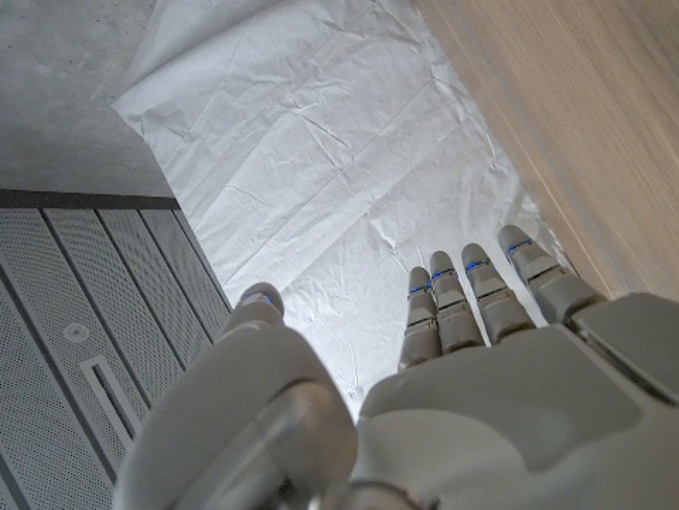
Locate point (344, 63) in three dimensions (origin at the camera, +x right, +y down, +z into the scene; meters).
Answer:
(0.018, -0.413, 0.764)

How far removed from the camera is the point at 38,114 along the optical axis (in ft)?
4.101

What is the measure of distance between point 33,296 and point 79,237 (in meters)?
0.328

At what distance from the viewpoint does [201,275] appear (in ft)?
6.373

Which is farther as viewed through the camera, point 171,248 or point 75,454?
point 171,248

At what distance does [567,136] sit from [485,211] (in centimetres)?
38.4

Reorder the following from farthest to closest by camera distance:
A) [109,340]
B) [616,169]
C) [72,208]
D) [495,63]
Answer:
[72,208], [109,340], [495,63], [616,169]

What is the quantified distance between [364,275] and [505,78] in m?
0.495

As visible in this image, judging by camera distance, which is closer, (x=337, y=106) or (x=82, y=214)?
(x=337, y=106)

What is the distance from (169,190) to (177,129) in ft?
3.714

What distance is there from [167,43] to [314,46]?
498mm

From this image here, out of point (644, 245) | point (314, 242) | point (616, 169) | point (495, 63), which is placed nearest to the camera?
point (616, 169)

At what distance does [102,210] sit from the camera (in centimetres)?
170.6

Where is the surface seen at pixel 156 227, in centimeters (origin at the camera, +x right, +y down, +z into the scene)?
(-98.5, -13.3, 188.9)

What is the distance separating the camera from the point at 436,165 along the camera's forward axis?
701 mm

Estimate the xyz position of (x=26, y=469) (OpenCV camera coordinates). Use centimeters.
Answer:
(-91.3, 58.6, 103.9)

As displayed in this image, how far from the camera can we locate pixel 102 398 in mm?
1274

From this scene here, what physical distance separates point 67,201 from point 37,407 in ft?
2.774

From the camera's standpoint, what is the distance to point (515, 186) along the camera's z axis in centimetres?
64.2

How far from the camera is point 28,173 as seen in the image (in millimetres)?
1437

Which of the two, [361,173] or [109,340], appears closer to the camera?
[361,173]

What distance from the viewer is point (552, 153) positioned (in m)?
0.370

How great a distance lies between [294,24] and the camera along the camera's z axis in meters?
0.803
